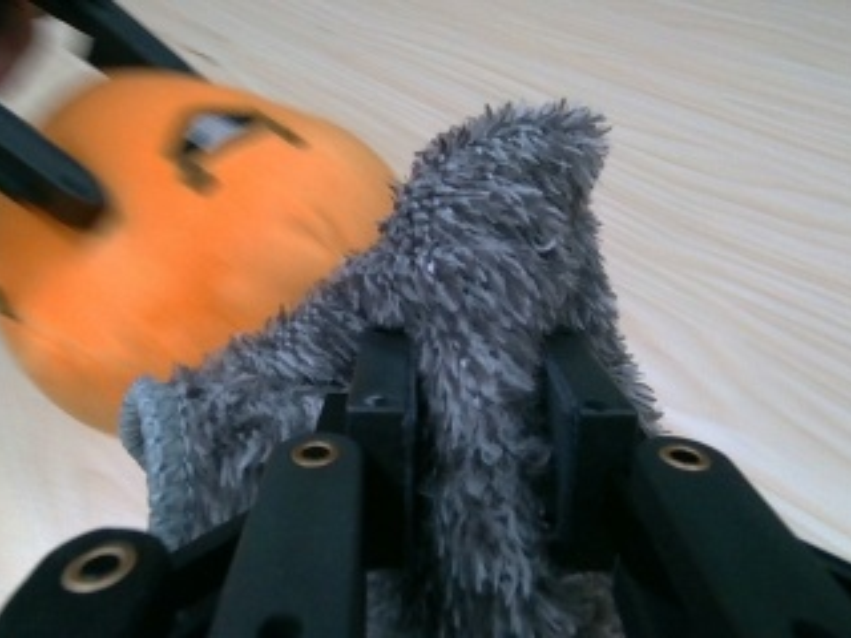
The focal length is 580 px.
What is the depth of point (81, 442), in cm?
20.8
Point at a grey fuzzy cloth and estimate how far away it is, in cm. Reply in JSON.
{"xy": [477, 275], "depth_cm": 8.8}
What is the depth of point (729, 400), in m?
0.19
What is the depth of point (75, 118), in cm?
16.6
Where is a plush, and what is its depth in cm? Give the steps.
Location: (251, 192)
Endpoints: (1, 329), (306, 115)
Apparent size = sqrt((306 - 1)**2 + (329 - 115)**2) = 373 px
Actual size ~ 10.2 cm
Distance from the camera = focal length * actual size / apparent size = 580 * 10.2 / 373 = 15.9 cm
